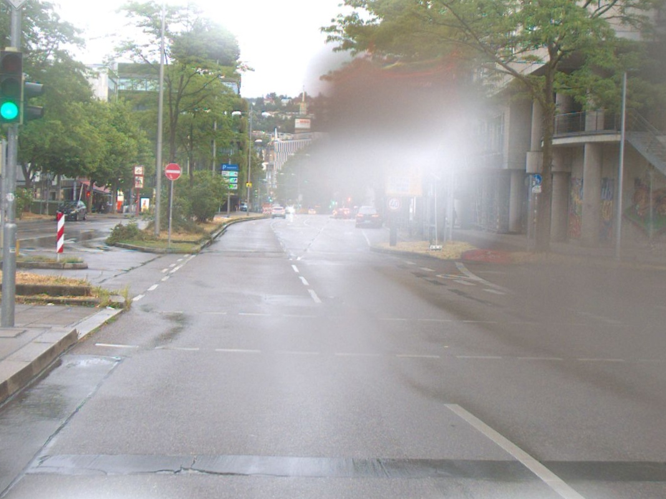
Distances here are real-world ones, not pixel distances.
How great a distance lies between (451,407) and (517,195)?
5945 centimetres

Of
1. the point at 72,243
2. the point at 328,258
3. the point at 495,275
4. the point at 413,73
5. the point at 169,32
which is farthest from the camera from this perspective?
the point at 169,32

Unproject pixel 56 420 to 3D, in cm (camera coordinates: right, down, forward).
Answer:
(-206, 122, 748)

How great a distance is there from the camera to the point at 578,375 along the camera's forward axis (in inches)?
411

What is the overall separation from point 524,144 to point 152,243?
33.1 metres

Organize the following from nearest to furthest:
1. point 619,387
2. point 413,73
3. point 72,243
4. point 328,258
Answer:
point 619,387, point 72,243, point 328,258, point 413,73

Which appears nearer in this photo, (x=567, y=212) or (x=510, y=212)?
(x=567, y=212)

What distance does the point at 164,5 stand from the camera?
140 ft

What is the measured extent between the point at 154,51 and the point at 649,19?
843 inches

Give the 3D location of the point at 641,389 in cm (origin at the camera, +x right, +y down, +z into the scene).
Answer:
(290, 125, 971)

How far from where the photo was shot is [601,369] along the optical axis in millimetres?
10895

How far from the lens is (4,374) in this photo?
8.53 m

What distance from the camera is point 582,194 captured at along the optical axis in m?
50.3

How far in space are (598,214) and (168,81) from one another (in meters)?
20.8

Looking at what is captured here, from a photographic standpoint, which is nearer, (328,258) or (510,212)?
(328,258)

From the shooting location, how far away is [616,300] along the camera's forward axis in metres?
20.8

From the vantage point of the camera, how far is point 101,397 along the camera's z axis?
27.6 feet

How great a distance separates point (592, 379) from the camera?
1021 centimetres

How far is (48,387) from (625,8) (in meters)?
31.5

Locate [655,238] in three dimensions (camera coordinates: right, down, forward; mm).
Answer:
(13788, -445, 44034)

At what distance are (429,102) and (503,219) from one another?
107ft

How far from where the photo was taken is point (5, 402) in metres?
8.12
